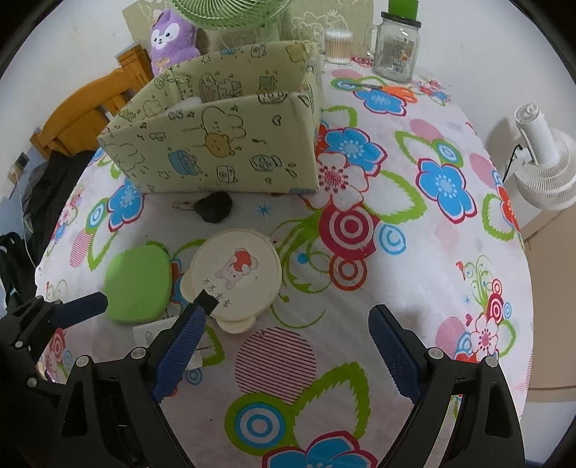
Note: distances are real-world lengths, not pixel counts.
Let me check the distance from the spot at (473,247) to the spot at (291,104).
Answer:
approx 19.8 centimetres
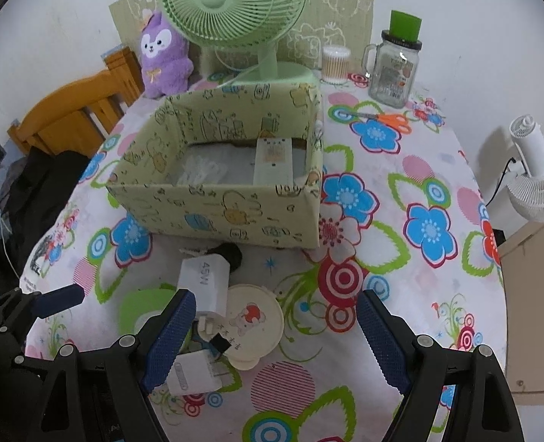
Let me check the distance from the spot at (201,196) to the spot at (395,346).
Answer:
approx 15.2 centimetres
